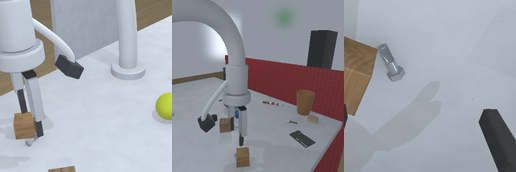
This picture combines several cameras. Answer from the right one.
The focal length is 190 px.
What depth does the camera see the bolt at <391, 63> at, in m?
about 0.139 meters

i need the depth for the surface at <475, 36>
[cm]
about 14.6 centimeters

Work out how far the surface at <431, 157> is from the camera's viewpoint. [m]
about 0.237 meters

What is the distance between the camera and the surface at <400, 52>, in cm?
about 14.5 centimeters

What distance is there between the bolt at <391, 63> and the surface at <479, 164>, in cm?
about 17.9 centimeters

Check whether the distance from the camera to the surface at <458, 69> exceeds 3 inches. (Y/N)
Y

